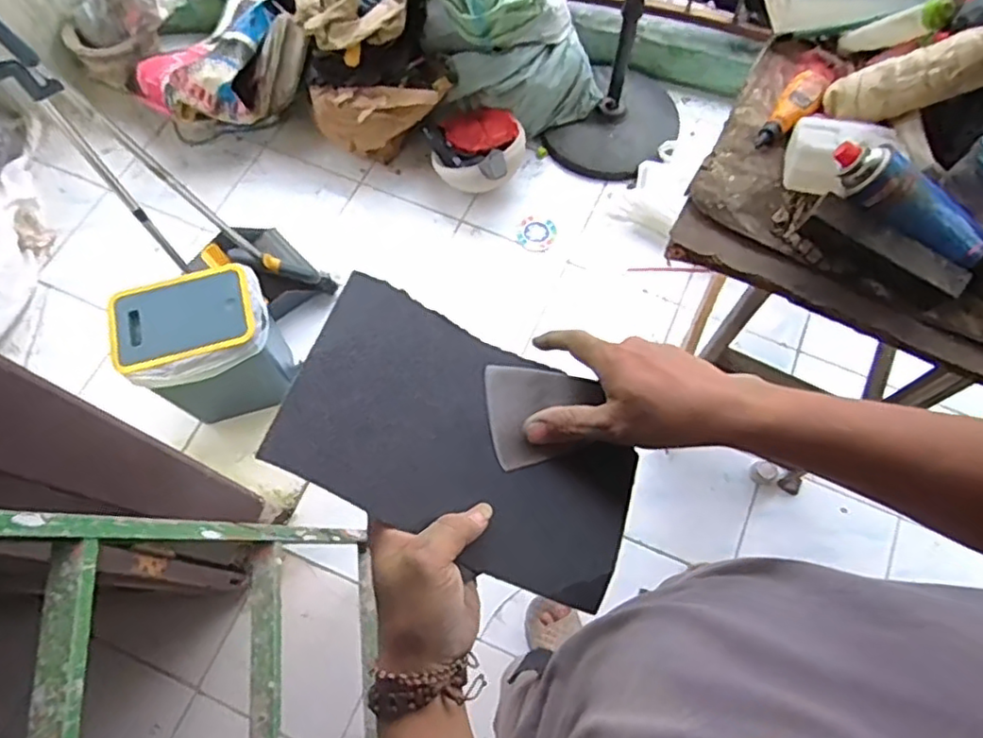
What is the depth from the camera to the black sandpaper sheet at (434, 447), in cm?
39.6
